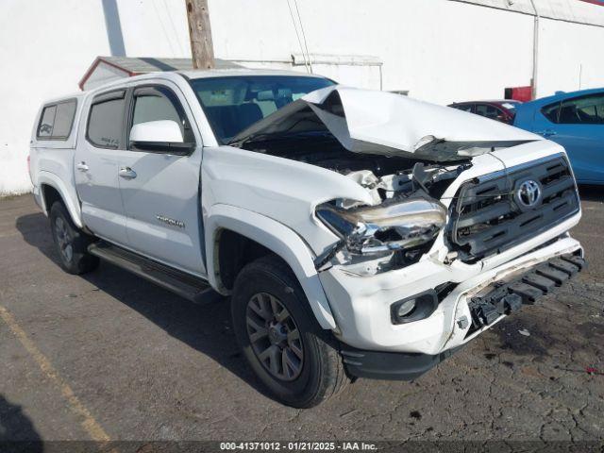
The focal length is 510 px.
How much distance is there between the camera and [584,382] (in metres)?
2.98

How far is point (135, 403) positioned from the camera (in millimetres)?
3176

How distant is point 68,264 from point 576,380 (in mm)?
5098

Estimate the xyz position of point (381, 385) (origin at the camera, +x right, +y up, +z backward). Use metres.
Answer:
(0.49, -0.99, -3.17)

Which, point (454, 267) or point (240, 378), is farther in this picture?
point (240, 378)

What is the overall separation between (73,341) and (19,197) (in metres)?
9.71

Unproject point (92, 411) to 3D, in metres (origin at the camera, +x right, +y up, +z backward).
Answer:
(-1.28, -1.13, -3.12)

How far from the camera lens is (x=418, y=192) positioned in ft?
8.43

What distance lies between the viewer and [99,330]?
431 centimetres

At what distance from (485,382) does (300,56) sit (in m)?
14.7

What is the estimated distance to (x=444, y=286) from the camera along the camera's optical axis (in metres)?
2.48

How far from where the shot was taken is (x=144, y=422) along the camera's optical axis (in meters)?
2.97

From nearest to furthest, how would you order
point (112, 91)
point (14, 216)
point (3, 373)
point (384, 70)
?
point (3, 373)
point (112, 91)
point (14, 216)
point (384, 70)

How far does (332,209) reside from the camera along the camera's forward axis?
8.01ft

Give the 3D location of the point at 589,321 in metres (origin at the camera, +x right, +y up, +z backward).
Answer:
(2.09, -0.69, -3.71)

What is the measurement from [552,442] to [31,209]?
10.7 metres

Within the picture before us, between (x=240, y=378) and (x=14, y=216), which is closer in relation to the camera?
(x=240, y=378)

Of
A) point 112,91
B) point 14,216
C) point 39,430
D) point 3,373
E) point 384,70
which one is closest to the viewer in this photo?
point 39,430

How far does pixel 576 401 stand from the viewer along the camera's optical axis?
2.82m

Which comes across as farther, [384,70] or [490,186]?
[384,70]

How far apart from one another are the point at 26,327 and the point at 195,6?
606 centimetres

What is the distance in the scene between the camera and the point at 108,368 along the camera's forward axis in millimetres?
3643

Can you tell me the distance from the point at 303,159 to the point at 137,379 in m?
1.86
